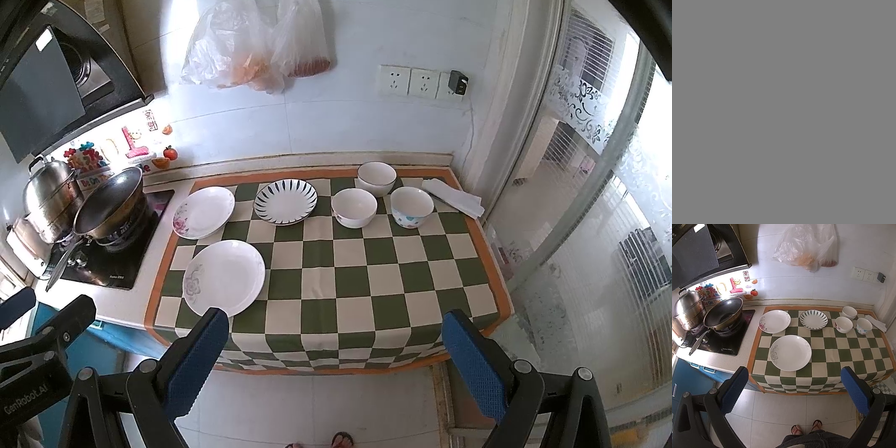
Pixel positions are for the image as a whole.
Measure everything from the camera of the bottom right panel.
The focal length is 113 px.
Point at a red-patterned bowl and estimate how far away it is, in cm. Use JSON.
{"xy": [843, 324], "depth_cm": 69.7}
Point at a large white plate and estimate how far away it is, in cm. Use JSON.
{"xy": [790, 352], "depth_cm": 60.3}
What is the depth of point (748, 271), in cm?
67.5
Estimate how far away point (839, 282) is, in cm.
71.2
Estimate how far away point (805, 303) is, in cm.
87.4
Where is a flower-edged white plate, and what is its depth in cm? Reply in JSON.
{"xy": [774, 321], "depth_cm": 76.6}
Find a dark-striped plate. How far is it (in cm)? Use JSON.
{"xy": [813, 320], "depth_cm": 76.3}
